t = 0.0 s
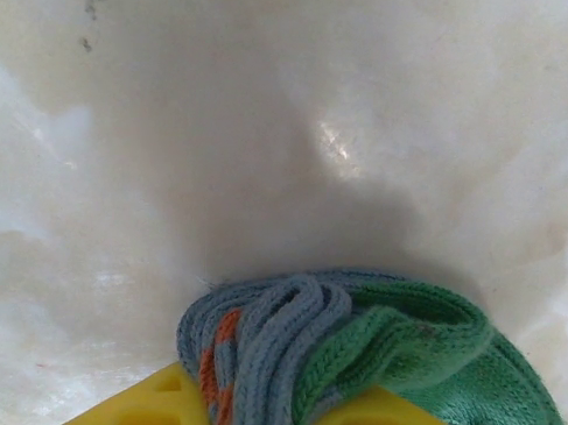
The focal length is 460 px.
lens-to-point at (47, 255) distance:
8 cm.
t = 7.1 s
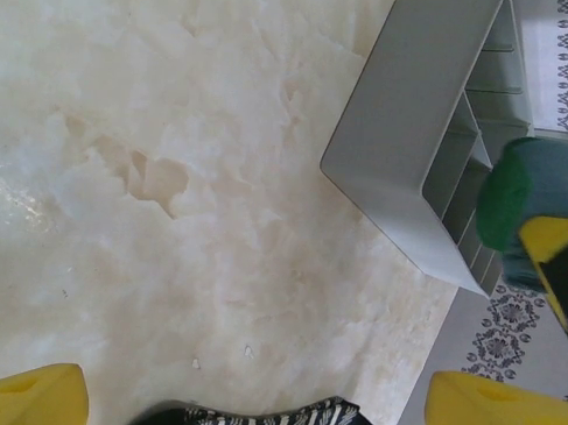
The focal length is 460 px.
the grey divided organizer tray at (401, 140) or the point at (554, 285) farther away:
The grey divided organizer tray at (401, 140).
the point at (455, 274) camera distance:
48 cm.
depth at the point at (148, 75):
21 cm.
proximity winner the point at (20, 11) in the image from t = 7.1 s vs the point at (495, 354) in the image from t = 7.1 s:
The point at (20, 11) in the image from t = 7.1 s.
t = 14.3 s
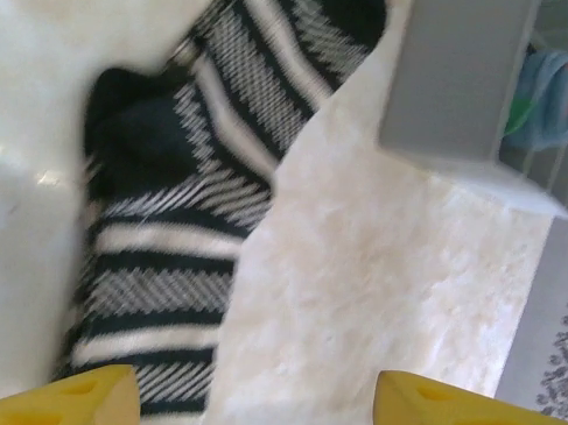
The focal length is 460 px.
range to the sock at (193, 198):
20 cm.
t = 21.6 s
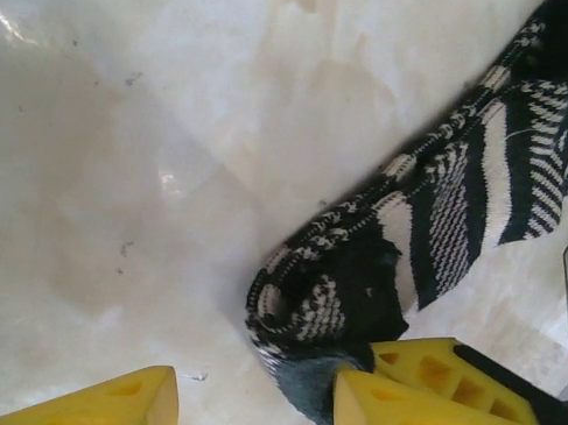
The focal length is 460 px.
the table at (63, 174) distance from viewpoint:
8 cm.
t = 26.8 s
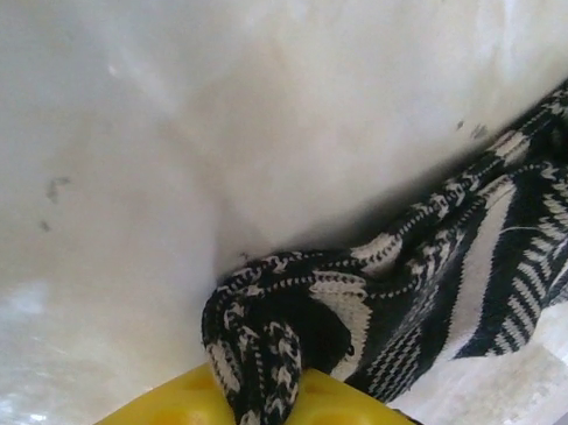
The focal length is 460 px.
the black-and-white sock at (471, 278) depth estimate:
12 cm.
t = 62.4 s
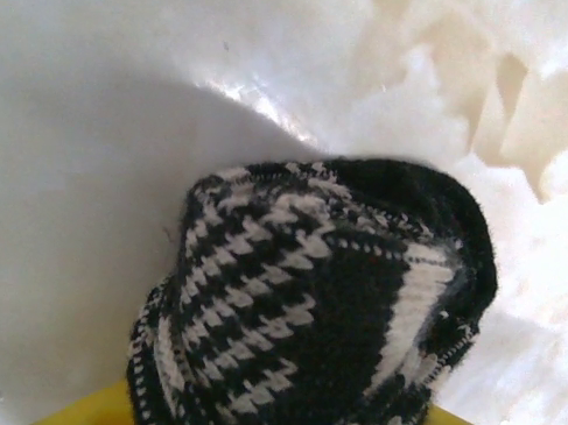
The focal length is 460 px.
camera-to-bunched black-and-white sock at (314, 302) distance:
5 cm.
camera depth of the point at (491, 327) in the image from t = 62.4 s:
13 cm.
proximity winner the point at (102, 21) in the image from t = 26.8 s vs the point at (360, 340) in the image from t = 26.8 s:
The point at (102, 21) in the image from t = 26.8 s.
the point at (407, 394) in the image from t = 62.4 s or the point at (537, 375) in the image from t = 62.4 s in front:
The point at (407, 394) in the image from t = 62.4 s.
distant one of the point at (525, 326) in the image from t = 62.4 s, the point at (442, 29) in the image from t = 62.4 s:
The point at (525, 326) in the image from t = 62.4 s.
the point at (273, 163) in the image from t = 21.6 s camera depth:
11 cm.
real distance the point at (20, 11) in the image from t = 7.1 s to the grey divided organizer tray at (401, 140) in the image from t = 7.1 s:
23 cm.
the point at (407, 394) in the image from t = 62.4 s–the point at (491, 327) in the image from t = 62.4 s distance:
7 cm.
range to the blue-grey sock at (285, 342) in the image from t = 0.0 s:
8 cm.
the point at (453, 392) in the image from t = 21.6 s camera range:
15 cm.
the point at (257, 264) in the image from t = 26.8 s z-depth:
9 cm.
